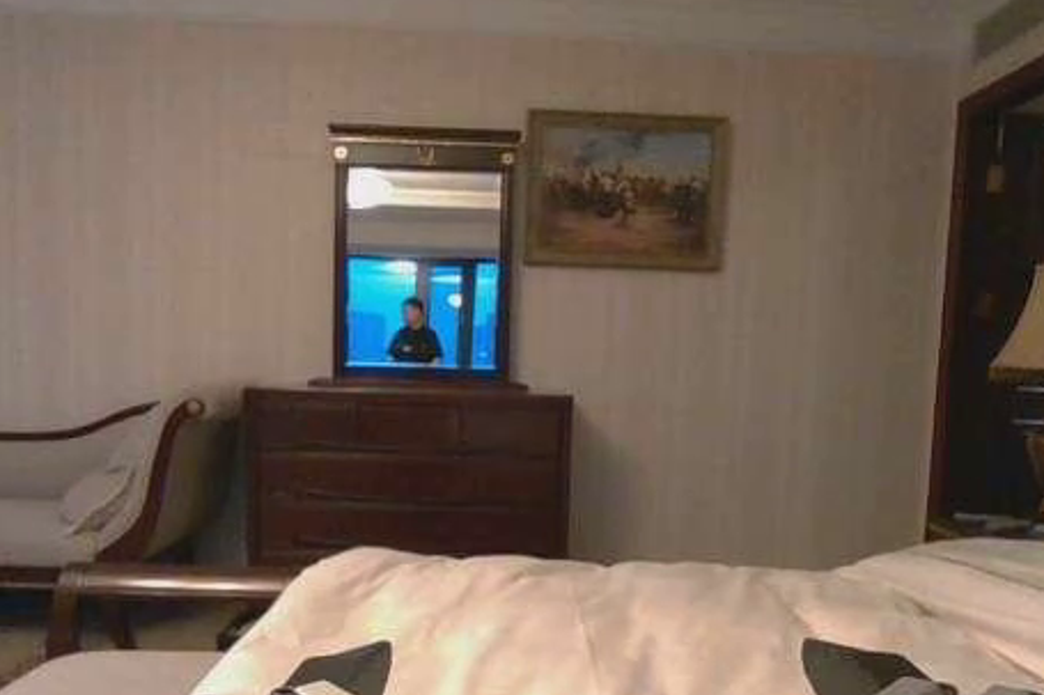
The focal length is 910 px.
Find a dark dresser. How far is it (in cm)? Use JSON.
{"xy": [441, 469], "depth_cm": 317.0}
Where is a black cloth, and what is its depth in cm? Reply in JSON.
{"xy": [416, 347], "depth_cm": 355.7}
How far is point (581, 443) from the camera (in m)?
3.666
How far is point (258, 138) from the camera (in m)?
3.433
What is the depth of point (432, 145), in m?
3.463
